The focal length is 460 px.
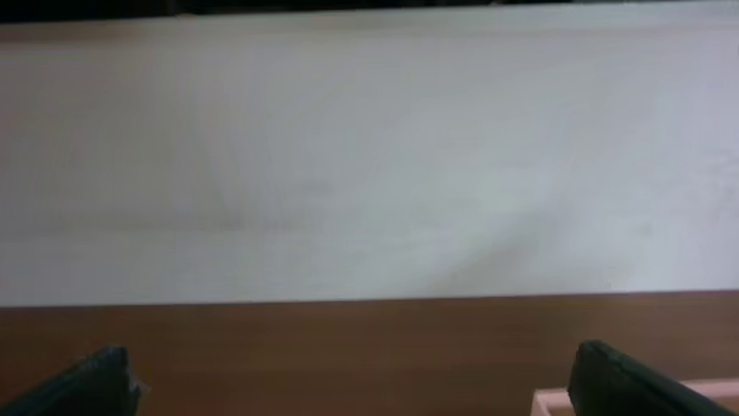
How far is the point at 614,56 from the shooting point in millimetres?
572

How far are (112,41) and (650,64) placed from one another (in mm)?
666

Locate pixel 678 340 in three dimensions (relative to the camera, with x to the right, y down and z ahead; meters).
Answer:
(0.377, 0.161, 0.567)

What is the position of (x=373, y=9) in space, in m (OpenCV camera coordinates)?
(0.005, -0.259, 0.597)

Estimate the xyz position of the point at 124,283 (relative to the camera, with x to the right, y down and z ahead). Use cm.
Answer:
(-35.4, 10.9, 65.4)

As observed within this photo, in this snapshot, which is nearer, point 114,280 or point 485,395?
point 485,395

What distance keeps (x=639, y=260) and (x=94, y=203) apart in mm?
766

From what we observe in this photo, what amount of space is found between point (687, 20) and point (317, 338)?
1.971 ft

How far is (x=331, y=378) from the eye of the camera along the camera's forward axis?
513 mm

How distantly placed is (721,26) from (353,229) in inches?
20.49

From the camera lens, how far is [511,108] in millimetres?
589

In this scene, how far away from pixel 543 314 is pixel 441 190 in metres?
0.22

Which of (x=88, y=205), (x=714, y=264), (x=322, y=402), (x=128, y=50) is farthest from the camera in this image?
(x=714, y=264)

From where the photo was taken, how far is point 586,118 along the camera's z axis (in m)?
0.60

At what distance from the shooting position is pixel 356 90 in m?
0.58

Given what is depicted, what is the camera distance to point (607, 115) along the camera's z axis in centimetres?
59.5

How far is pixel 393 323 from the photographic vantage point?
612 mm

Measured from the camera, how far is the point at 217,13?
0.62 meters

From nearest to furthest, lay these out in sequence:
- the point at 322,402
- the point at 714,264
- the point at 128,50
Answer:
the point at 322,402
the point at 128,50
the point at 714,264

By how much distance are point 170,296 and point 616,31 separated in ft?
2.26

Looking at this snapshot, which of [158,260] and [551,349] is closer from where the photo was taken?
[551,349]

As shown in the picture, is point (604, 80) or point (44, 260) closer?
point (604, 80)

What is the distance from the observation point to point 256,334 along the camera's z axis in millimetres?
591
